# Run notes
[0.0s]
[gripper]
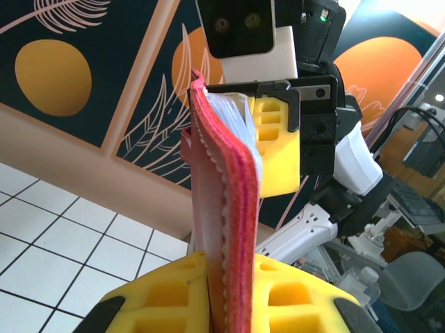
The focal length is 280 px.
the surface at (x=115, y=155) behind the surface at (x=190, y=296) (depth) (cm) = 65
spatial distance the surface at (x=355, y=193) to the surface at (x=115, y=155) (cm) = 57
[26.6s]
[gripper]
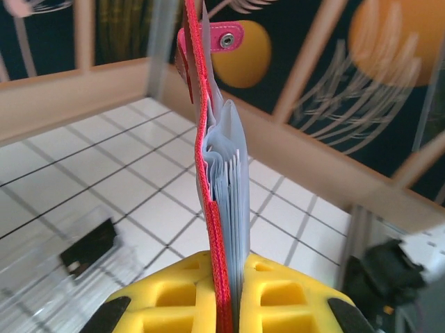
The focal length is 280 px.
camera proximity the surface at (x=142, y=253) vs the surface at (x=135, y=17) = surface at (x=142, y=253)
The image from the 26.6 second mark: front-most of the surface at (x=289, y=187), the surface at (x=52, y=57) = surface at (x=52, y=57)
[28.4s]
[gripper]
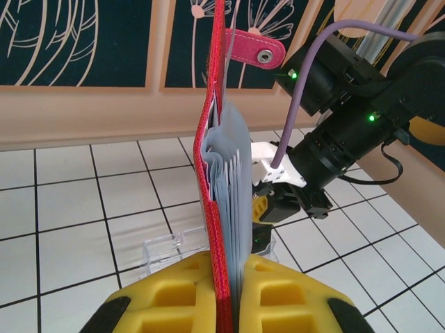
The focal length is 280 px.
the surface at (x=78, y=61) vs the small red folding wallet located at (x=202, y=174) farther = surface at (x=78, y=61)
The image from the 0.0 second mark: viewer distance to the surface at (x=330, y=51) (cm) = 26
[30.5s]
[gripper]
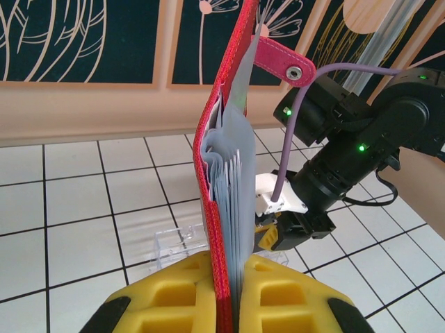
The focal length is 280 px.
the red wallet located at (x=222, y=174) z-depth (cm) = 8
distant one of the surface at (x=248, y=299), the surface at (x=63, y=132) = surface at (x=63, y=132)
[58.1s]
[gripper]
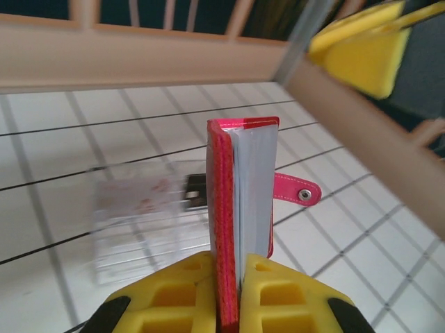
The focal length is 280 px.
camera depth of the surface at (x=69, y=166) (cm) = 41
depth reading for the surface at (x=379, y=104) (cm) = 71
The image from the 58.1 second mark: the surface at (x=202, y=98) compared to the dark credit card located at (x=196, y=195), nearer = dark credit card located at (x=196, y=195)
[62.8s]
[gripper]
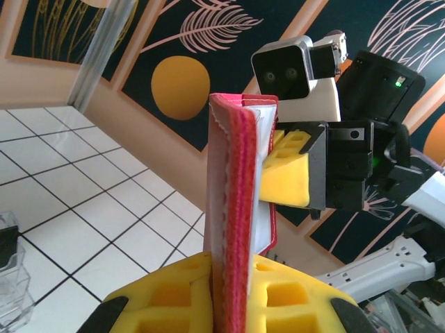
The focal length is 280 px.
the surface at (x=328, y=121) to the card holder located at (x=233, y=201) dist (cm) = 19
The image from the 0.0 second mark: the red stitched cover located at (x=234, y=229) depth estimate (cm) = 5
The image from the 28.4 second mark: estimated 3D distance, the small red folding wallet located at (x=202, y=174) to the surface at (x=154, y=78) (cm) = 56
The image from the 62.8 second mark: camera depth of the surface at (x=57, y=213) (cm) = 49
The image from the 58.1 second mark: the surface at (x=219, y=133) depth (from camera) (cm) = 7
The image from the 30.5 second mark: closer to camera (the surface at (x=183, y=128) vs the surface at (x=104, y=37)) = surface at (x=104, y=37)
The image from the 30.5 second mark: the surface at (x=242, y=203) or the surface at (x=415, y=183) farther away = surface at (x=415, y=183)
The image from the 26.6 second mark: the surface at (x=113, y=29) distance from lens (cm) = 69
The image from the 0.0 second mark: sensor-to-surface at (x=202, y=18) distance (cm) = 16
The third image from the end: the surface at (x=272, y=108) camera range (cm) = 80
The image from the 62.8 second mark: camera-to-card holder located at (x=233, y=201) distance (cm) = 5
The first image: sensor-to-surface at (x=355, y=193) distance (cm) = 45
